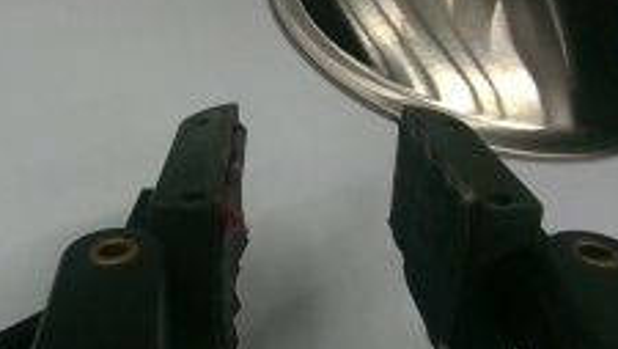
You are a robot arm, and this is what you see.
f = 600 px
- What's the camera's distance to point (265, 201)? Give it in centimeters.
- Looks like 14.5 centimeters.
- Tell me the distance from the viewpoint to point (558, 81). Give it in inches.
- It's 7.2 inches away.
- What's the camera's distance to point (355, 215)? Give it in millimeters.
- Close to 146 millimeters.
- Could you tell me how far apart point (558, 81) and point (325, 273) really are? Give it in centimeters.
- Straight line: 10.0 centimeters.
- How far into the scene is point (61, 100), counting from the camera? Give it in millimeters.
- Its depth is about 154 millimeters.
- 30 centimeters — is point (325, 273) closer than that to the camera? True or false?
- True.
